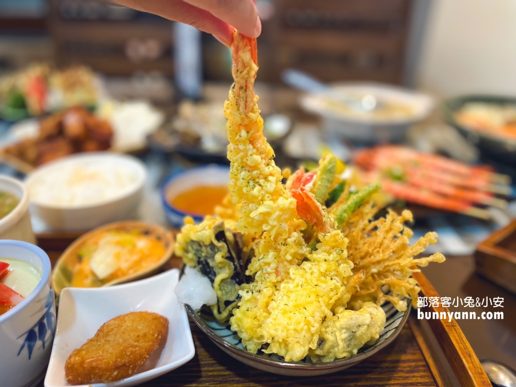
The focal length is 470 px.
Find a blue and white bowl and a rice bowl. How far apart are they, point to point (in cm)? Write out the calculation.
Blue and white bowl: pixel (305, 364), depth ≈ 29.6 cm
Rice bowl: pixel (86, 190), depth ≈ 49.5 cm
Gap across the image ≈ 23.7 cm
Depth gap = 49.5 − 29.6 = 19.9 cm
Total distance = √(gap across the image² + depth gap²) = √(23.7² + 19.9²) = 30.9 cm
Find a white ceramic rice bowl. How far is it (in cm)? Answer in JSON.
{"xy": [94, 210], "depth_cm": 46.0}
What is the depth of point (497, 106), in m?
0.722
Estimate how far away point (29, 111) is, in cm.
72.5
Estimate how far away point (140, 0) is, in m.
0.307
